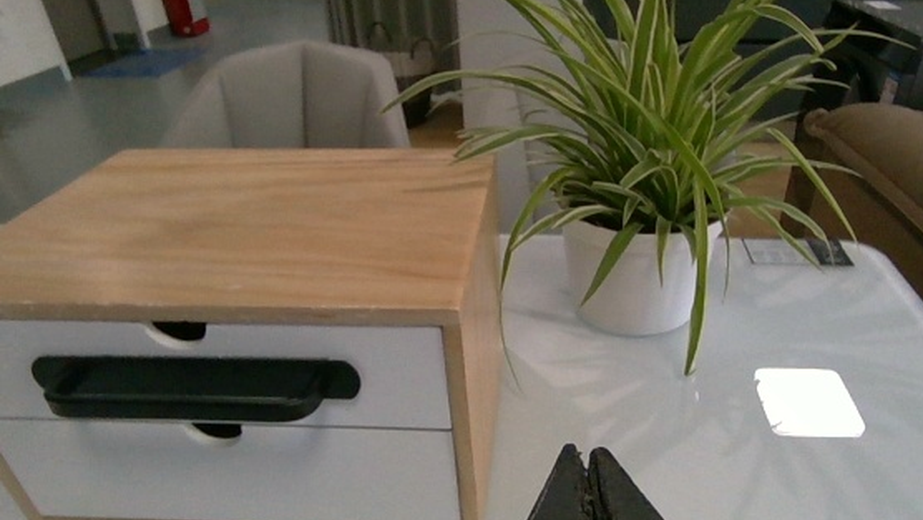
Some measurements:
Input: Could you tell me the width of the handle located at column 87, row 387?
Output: 3.8 centimetres.
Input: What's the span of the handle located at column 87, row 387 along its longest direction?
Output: 18.8 centimetres.
